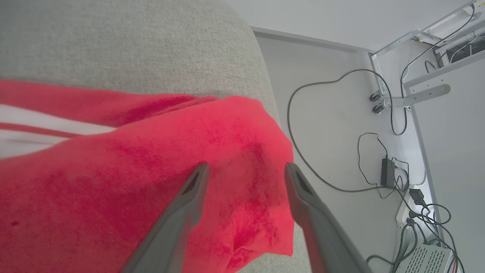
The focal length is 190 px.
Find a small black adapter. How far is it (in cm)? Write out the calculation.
Location: (388, 182)
Opposite edges: (388, 158), (388, 187)
Size in pixels = 187 - 158 = 29 px
Real size ≈ 10.8 cm
Distance from the camera = focal length × real size / size in pixels = 190 × 10.8 / 29 = 70.8 cm
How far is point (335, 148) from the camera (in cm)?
61.6
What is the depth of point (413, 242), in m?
0.706
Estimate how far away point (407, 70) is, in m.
0.835
